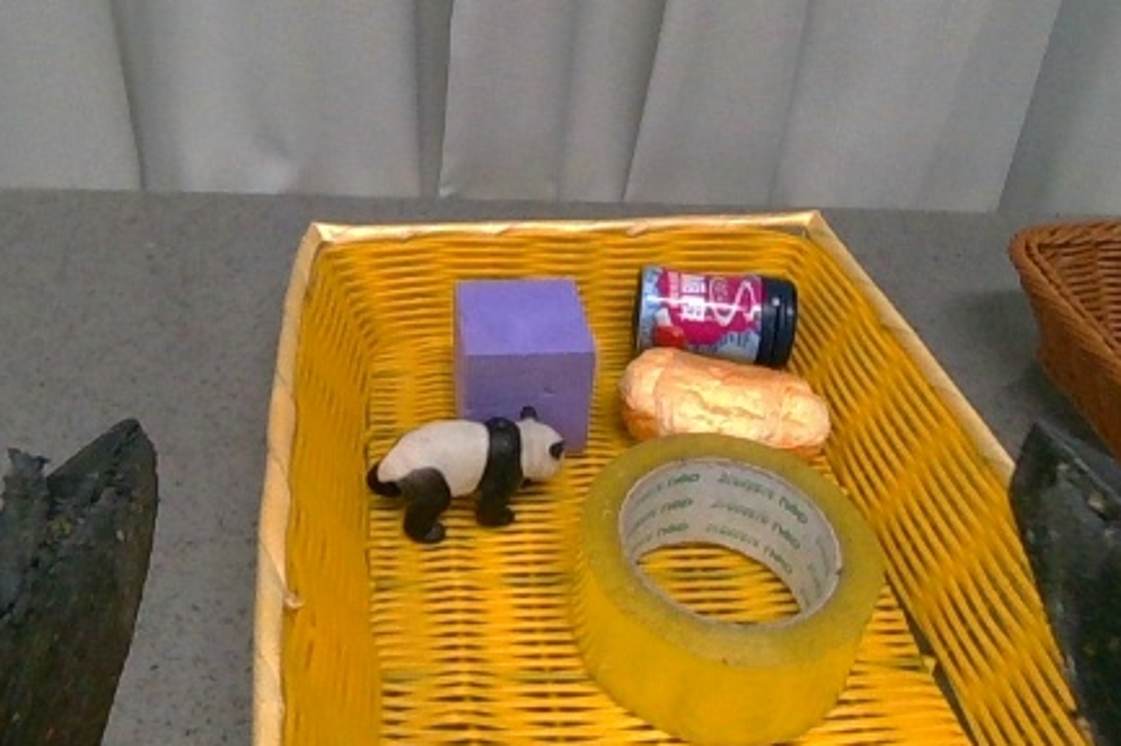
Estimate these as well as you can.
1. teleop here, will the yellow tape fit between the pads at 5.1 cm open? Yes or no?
no
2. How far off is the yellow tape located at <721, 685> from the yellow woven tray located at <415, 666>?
Straight line: 11.3 cm.
